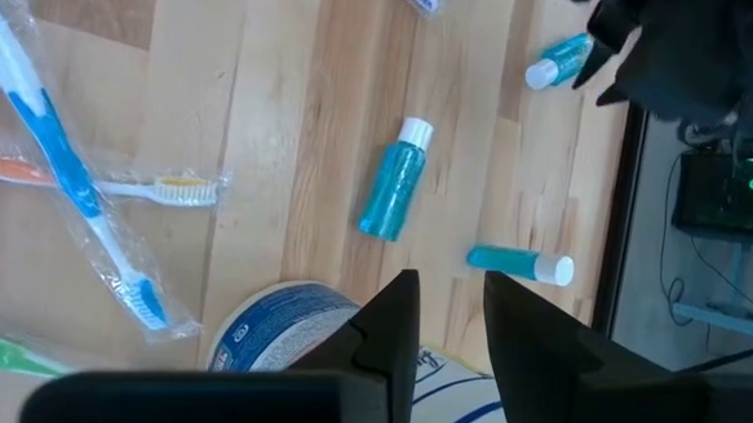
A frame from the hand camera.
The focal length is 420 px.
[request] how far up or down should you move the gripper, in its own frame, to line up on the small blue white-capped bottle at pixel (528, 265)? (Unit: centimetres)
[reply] The TCP, moving up or down in the gripper's own frame to center on the small blue white-capped bottle at pixel (528, 265), needs to go 9.4 cm down.
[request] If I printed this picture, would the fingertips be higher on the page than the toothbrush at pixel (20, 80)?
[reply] No.
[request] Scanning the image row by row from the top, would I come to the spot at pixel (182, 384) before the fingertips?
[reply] No.
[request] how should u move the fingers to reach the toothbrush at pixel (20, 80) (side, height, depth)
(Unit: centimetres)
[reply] 18.0 cm left, 4.7 cm up and 9.3 cm forward, relative to the hand.
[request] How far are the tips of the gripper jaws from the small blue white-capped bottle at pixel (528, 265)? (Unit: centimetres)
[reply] Something like 23.0 cm.
